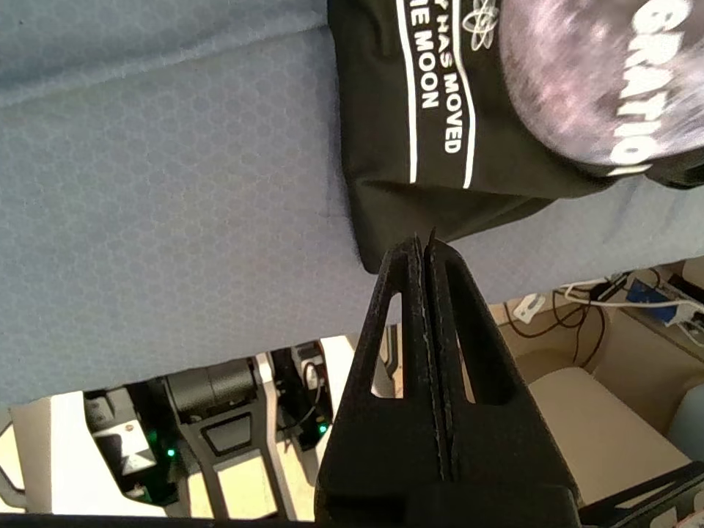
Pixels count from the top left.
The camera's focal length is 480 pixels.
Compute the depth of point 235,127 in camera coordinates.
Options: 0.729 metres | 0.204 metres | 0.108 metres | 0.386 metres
0.204 metres
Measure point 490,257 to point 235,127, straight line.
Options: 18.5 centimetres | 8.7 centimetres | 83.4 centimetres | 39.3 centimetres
18.5 centimetres
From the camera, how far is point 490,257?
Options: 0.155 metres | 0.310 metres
0.310 metres
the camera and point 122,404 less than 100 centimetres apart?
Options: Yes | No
Yes
